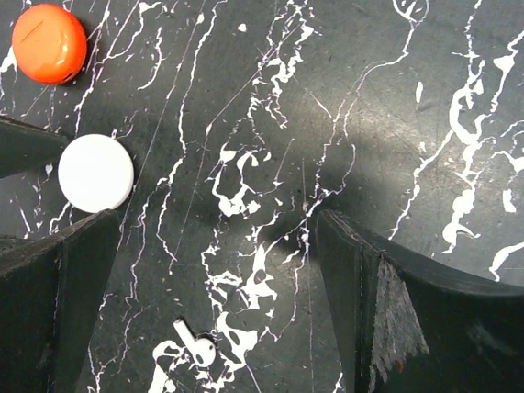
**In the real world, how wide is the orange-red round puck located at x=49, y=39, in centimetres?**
4.7 cm

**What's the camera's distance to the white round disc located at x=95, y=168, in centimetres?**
22.2 cm

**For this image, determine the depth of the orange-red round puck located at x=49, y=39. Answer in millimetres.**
219 mm

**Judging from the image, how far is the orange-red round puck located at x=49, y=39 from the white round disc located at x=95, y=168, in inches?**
3.3 in

